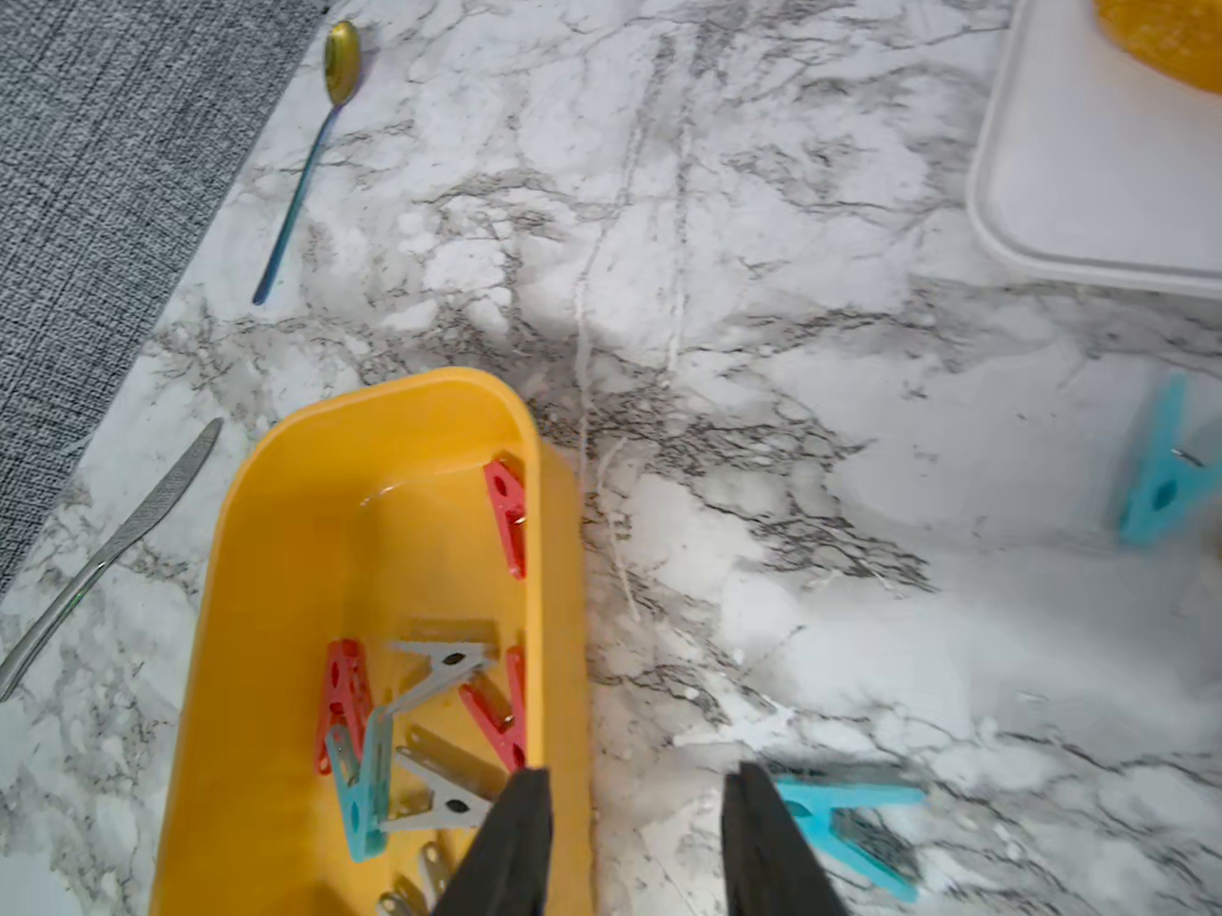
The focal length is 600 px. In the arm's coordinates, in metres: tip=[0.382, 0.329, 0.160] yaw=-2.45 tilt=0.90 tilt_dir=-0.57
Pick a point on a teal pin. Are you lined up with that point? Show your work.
Teal pin: pixel (821, 806)
Going straight down, the gripper lands at: (772, 759)
Error right in the image ≈ 0.017 m
Error up in the image ≈ -0.012 m
Image right, in the arm's axes = (cos(yaw), sin(yaw)) = (cos(-2.45), sin(-2.45)) = (-0.770, -0.638)
Image up, in the arm's axes = (-sin(yaw), cos(yaw)) = (0.638, -0.770)
Move = error right * image right + error up * image up = 0.017 * (-0.770, -0.638) + (-0.012) * (0.638, -0.770) = (-0.021, -0.002) m
Target = tip + move = (0.382, 0.329) + (-0.021, -0.002) = (0.361, 0.327) m
Length of the move = sqrt((-0.021)^2 + (-0.002)^2) = 0.021 m
Lined up (within 0.02 m)? 0.021 >= 0.02, so no
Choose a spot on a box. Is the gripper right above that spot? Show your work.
Box: pixel (318, 502)
Going straight down, the gripper lands at: (772, 759)
Error right in the image ≈ -0.211 m
Error up in the image ≈ 0.104 m
Image right, in the arm's axes = (cos(yaw), sin(yaw)) = (cos(-2.45), sin(-2.45)) = (-0.770, -0.638)
Image up, in the arm's axes = (-sin(yaw), cos(yaw)) = (0.638, -0.770)
Move = error right * image right + error up * image up = -0.211 * (-0.770, -0.638) + 0.104 * (0.638, -0.770) = (0.229, 0.055) m
Target = tip + move = (0.382, 0.329) + (0.229, 0.055) = (0.611, 0.384) m
Length of the move = sqrt(0.229^2 + 0.055^2) = 0.236 m
Lined up (within 0.02 m)? 0.236 >= 0.02, so no
